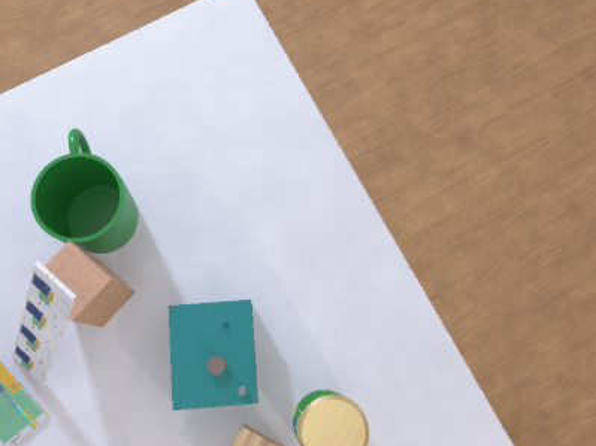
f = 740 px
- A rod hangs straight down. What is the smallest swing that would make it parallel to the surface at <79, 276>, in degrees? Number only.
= 90
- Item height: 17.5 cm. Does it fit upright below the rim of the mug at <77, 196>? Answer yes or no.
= no
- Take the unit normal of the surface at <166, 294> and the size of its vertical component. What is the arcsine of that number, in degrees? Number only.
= 90
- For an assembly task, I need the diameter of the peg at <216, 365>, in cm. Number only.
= 1.9
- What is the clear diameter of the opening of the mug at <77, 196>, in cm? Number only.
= 8.2
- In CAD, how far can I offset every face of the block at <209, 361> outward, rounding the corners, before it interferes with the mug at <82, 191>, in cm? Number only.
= 8.8
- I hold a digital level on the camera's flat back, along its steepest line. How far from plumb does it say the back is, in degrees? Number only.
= 79
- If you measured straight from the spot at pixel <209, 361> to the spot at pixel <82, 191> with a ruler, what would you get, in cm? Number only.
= 24.6
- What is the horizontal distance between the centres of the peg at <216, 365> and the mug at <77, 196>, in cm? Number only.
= 21.0
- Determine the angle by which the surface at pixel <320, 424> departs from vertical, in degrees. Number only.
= 90
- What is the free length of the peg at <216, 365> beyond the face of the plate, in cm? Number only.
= 0.8
